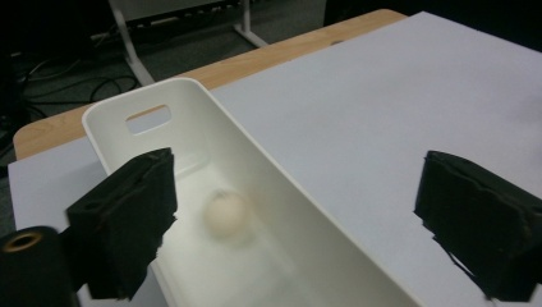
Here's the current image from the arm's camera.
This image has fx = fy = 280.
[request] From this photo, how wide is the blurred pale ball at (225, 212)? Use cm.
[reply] Maybe 4.1 cm.
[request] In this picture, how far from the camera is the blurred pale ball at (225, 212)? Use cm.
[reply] I'd estimate 25.0 cm.
